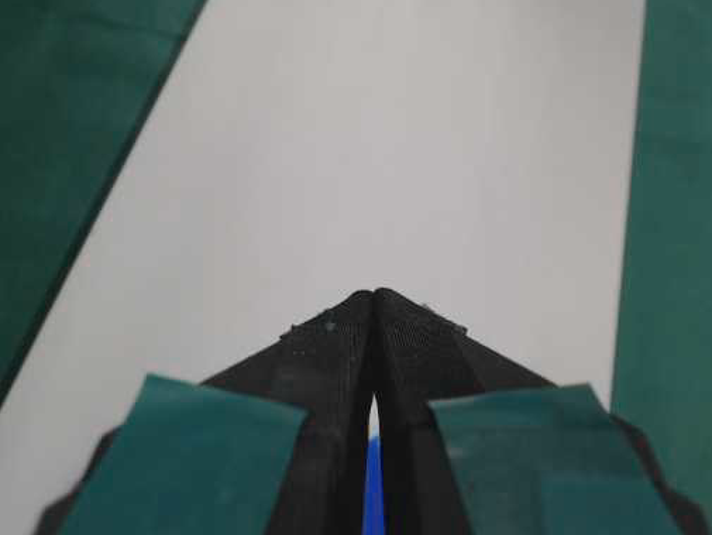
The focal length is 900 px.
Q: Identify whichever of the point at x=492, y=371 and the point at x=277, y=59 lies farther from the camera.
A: The point at x=277, y=59
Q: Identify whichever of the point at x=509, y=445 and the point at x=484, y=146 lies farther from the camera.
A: The point at x=484, y=146
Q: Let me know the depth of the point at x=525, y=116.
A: About 422 millimeters
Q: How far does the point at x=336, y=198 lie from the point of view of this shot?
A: About 388 millimeters
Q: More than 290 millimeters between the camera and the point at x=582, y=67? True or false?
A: True
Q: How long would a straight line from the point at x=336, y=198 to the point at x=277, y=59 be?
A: About 91 millimeters
